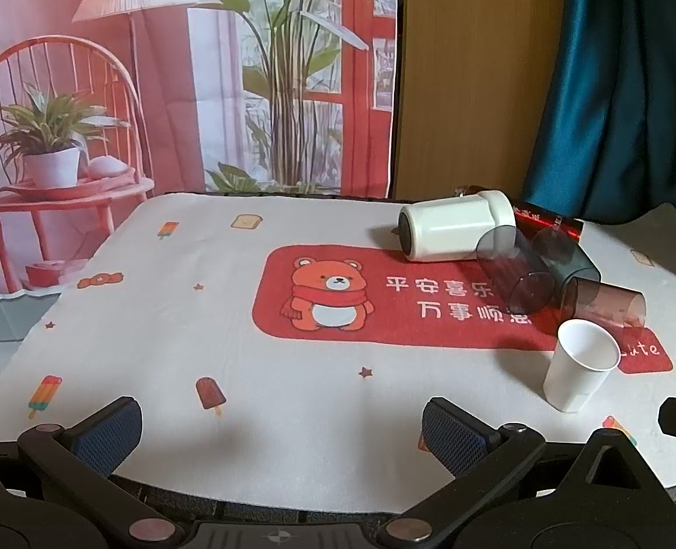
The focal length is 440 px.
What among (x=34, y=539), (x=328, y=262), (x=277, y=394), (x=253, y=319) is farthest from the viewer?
(x=328, y=262)

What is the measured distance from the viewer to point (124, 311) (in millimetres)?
422

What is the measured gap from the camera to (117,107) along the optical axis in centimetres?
70.4

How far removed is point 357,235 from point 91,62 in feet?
1.903

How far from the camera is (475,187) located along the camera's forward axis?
1.997 ft

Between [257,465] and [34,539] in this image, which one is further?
[257,465]

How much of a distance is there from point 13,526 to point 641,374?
52.6cm

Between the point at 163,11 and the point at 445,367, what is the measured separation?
0.714 metres

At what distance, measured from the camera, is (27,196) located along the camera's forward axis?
749 millimetres

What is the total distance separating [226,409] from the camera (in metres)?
0.334

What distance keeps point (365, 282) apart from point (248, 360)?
6.82 inches

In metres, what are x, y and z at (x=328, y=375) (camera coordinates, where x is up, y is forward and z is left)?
(-0.088, 0.376, 0.007)

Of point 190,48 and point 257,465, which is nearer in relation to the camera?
point 257,465

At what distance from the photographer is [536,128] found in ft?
2.115

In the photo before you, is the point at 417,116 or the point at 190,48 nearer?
the point at 190,48

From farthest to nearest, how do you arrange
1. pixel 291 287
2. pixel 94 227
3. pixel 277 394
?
pixel 94 227, pixel 291 287, pixel 277 394

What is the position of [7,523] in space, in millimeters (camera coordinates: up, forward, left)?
(-39, 45, 51)

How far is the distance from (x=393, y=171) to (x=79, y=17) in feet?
2.271

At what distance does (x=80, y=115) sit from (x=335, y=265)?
0.592 m

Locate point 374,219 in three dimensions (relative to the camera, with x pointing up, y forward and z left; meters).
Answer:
(0.079, 0.628, -0.053)

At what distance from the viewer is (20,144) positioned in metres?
0.682

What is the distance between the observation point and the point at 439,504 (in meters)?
0.067

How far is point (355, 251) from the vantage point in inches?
21.84
